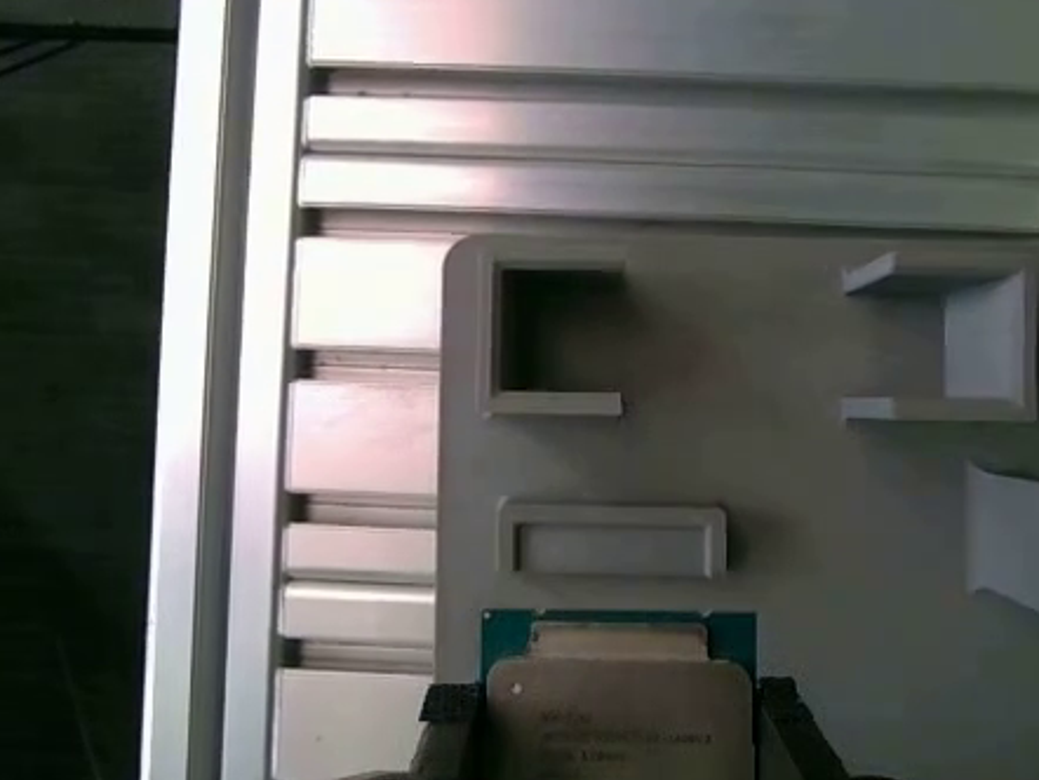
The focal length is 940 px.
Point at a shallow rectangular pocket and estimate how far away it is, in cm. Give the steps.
Position in the image: (612, 539)
Edge pixels: (499, 538), (724, 542)
Apparent size = √((724 − 499)² + (542 − 538)²) = 225 px
Physical size ≈ 5.7 cm
Depth = focal length × physical size / apparent size = 940 × 5.7 / 225 = 23.8 cm
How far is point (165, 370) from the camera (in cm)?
26.0
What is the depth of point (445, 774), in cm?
12.2
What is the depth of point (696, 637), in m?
0.164
